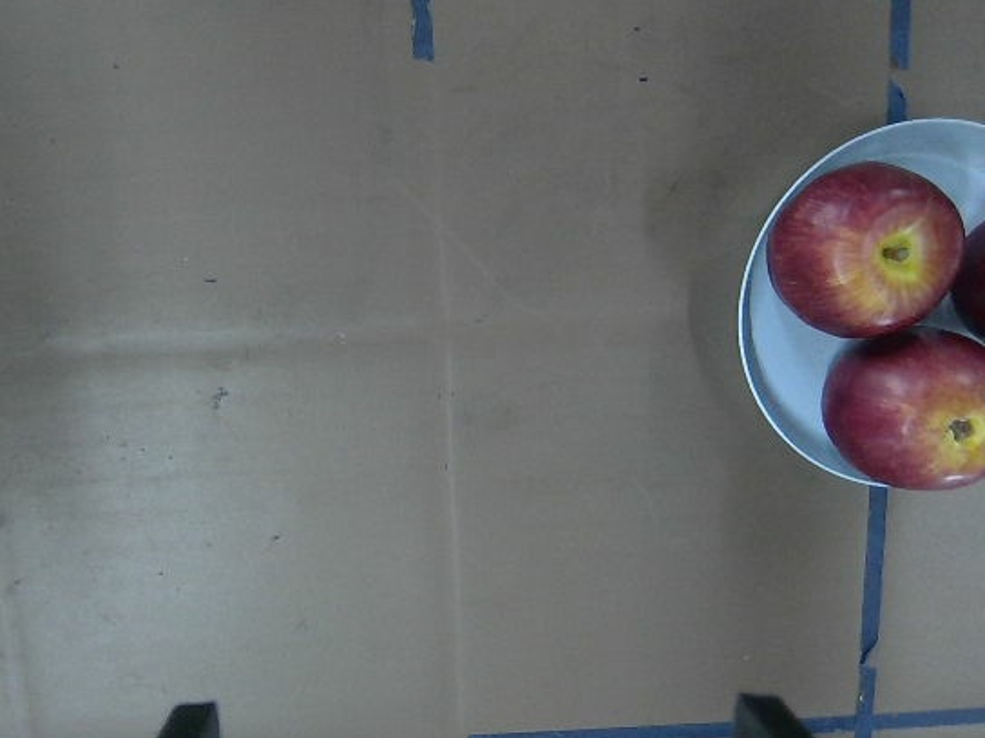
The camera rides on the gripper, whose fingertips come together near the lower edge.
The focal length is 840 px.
<question>fingertips to the plate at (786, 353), forward component along the gripper's axis only (meters)? Leave out the unit.</question>
<answer>0.282</answer>
<question>Determine how far the end effector tips are from the apple at (866, 245). Use meters. Leave out the unit.</question>
<answer>0.303</answer>
<question>What planar move lines the claw up with the plate, no forward motion (meters)? Leave out the unit. Positive means right and up.</question>
<answer>+0.180, +0.063</answer>
